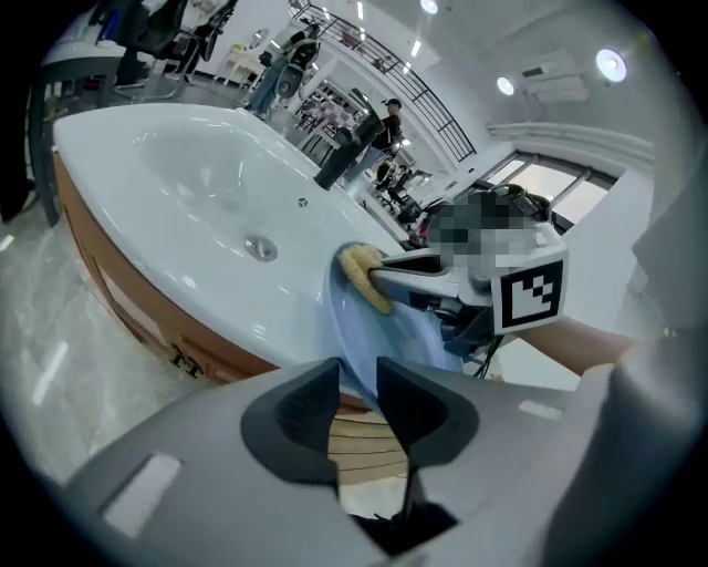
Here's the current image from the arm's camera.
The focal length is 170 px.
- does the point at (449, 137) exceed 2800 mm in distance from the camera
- yes
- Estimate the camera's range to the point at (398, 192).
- 374.1 cm
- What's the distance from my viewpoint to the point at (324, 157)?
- 198.2 cm
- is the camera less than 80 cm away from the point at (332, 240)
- yes
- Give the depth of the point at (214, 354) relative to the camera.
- 12.5 cm
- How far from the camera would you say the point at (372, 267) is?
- 18.5 cm
